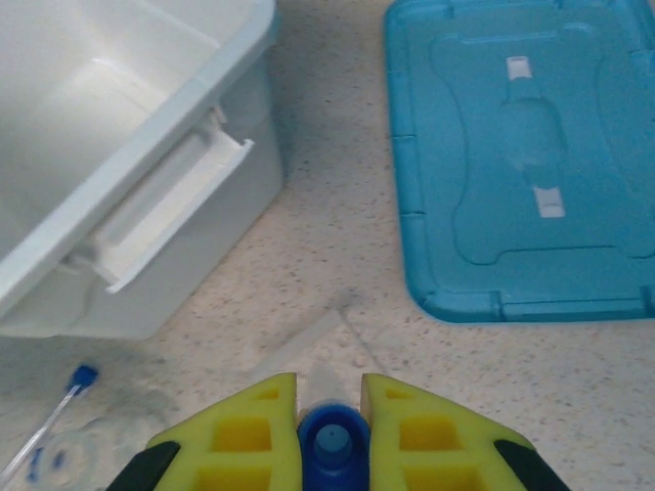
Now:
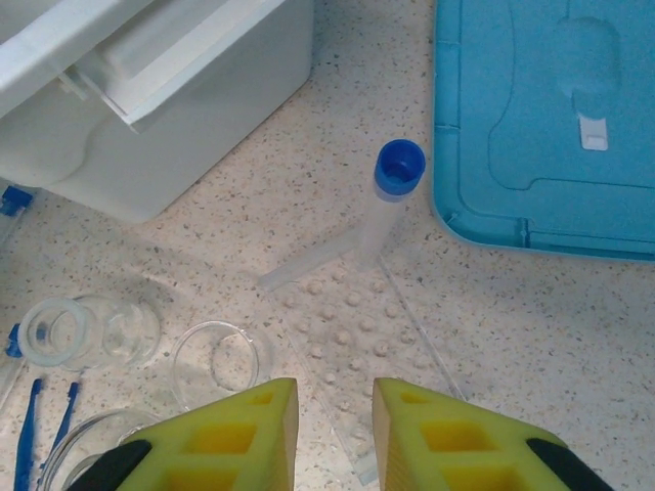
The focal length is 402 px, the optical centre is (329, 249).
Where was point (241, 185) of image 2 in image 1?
[232, 291]
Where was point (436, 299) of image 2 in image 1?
[423, 379]
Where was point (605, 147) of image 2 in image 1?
[562, 214]
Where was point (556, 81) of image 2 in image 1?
[507, 158]
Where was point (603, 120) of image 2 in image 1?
[556, 188]
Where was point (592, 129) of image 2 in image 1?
[547, 198]
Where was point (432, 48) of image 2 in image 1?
[391, 143]
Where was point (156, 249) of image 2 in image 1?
[160, 360]
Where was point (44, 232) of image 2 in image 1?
[60, 356]
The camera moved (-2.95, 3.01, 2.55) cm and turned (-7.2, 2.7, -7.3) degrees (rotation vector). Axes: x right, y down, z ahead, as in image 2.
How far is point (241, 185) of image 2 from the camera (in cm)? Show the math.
Match in image 1: (232, 291)
Lens distortion: small
Corrected for the turn = (232, 291) rotated by (7.2, -2.7, 7.3) degrees = (211, 227)
Parallax in y = 227 - 185 = 42 px
Pixels from centre = 227 - 249 = -22 px
Depth = (focal length × move down - pixels from centre × move ahead) / parallax = (402 × 3.01 - (-22) × 2.55) / 42 = (1210.02 - (-56.1)) / 42 = 1266.12 / 42 = 30.1 cm
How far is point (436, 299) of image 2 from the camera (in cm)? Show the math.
Match in image 1: (423, 379)
Lens distortion: small
Corrected for the turn = (423, 379) rotated by (7.2, -2.7, 7.3) degrees = (387, 333)
Parallax in x = 387 - 436 = -49 px
Pixels from centre = 387 - 329 = 58 px
Depth = (focal length × move right - pixels from centre × move ahead) / parallax = (402 × (-2.95) - 58 × 2.55) / (-49) = (-1185.9 - 147.9) / (-49) = -1333.8 / (-49) = 27.2 cm
